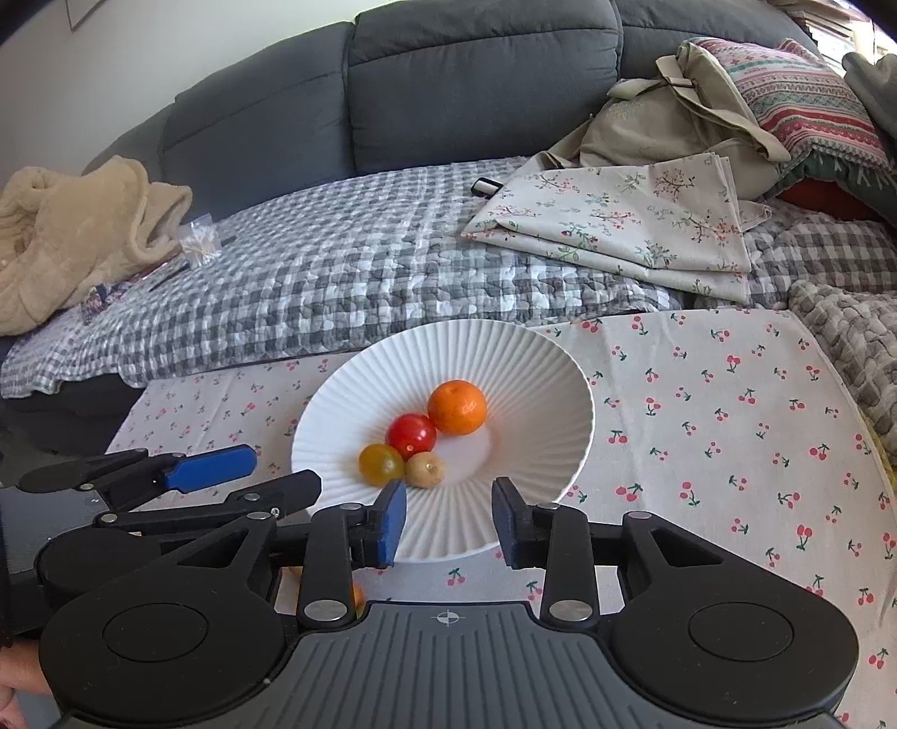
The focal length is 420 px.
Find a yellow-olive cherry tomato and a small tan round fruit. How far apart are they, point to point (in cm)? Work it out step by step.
Yellow-olive cherry tomato: pixel (382, 464), depth ≈ 27.5 cm
Small tan round fruit: pixel (425, 470), depth ≈ 27.4 cm
Difference in the image plane ≈ 2.9 cm
Depth difference = 27.5 − 27.4 = 0.1 cm
Straight-line distance = √(difference in the image plane² + depth difference²) = √(2.9² + 0.1²) = 2.9 cm
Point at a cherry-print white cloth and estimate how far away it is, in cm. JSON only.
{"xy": [729, 427], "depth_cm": 26.3}
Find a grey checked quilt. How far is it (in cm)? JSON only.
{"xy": [348, 270], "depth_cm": 44.9}
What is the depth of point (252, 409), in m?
0.403
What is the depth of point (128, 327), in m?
0.526
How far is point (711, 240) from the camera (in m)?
0.356
